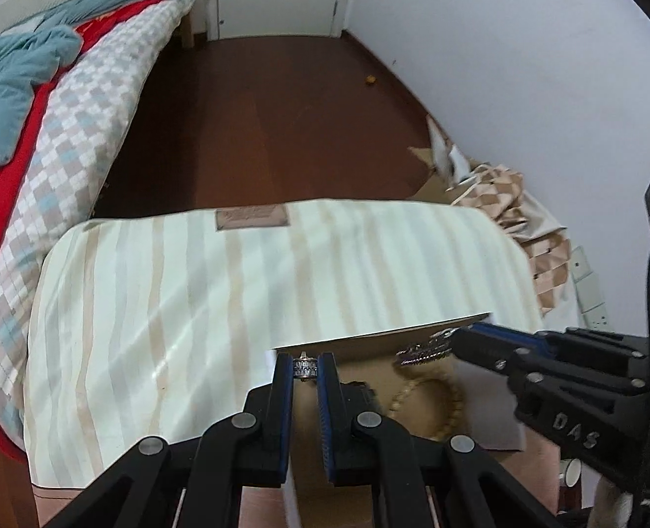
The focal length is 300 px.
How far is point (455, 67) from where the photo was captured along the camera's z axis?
0.941 m

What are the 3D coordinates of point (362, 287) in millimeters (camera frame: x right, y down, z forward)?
(36, 22, 286)

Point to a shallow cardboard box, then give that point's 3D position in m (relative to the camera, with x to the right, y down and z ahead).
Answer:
[379, 346], at (0.042, 0.061, 0.219)

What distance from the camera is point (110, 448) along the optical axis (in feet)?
0.551

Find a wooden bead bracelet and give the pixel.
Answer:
(428, 406)

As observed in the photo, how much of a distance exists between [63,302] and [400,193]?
99.0 cm

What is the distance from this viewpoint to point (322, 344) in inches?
7.40

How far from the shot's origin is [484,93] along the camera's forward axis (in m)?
0.850

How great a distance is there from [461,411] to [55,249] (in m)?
0.461

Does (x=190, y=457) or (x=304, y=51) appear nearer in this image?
(x=190, y=457)

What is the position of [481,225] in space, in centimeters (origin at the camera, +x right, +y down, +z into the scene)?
(20.0, -5.1, 34.8)

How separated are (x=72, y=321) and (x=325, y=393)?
0.270m

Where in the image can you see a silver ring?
[304,366]

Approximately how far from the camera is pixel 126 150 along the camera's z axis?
91.5 cm

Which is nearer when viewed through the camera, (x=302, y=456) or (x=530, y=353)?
(x=530, y=353)

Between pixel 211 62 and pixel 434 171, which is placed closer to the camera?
pixel 434 171

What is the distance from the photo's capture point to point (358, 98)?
1.290 meters

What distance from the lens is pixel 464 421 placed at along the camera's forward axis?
0.764ft

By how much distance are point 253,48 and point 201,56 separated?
0.326 meters

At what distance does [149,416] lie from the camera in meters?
0.187
